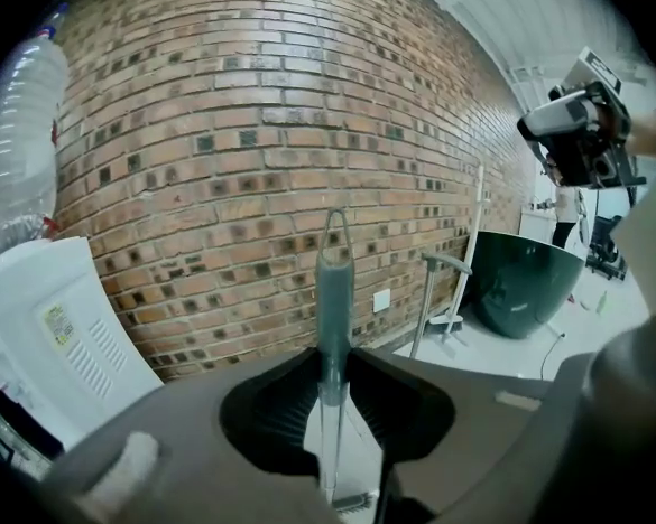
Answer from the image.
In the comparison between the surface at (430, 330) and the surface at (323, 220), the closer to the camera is the surface at (323, 220).
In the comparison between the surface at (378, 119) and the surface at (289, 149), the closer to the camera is the surface at (289, 149).
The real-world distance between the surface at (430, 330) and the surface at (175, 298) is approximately 1145 millimetres.
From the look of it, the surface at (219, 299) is 439 millimetres from the camera.
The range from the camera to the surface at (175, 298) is 384 millimetres.
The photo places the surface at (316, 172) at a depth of 449 millimetres.
